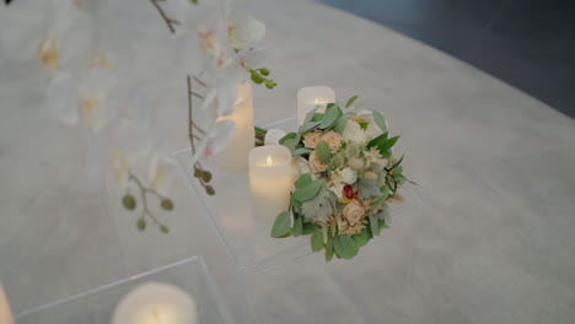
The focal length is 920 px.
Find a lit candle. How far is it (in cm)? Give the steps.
Location: (241, 131)
Opposite edges: (234, 169), (247, 82)
Size in pixels = √((247 − 234)² + (169 − 82)²) = 88 px
Real size ≈ 16.7 cm
Distance from the camera = focal length × real size ÷ size in pixels = 920 × 16.7 ÷ 88 = 174.6 cm
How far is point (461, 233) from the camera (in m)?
1.977
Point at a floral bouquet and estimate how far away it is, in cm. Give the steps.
Location: (340, 179)
Opposite edges: (326, 259), (356, 96)
Size in pixels = √((356 − 326)² + (259 − 96)²) = 166 px
Real size ≈ 28.8 cm
Distance from the camera = focal length × real size ÷ size in pixels = 920 × 28.8 ÷ 166 = 159.6 cm
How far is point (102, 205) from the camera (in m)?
2.051
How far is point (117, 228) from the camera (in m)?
1.953
